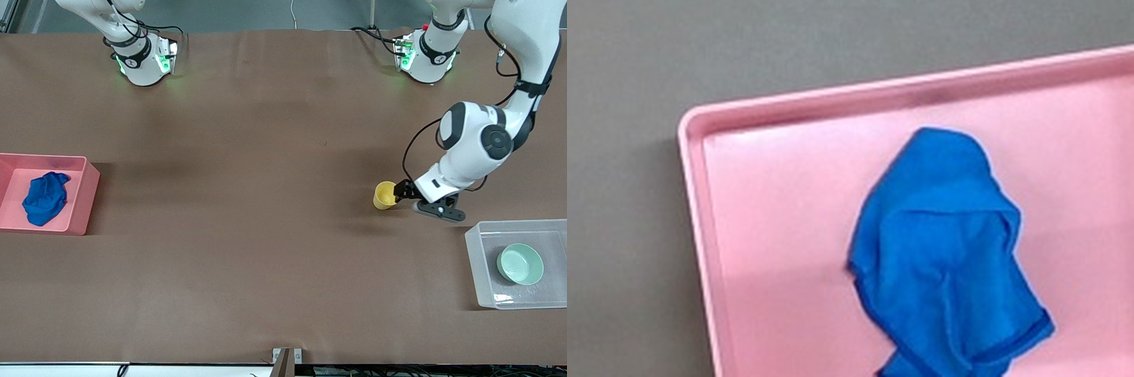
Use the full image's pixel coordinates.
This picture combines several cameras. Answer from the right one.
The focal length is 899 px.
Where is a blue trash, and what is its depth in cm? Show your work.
Position in the image: (945, 264)
Endpoints: (857, 289), (1017, 240)
Apparent size = sqrt((1017 - 857)**2 + (289 - 240)**2) = 167 px
True size ~ 10.8 cm
Depth = focal length * true size / apparent size = 899 * 10.8 / 167 = 58.1 cm
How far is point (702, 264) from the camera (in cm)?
52.3
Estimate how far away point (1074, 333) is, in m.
0.626
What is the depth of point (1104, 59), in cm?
54.7
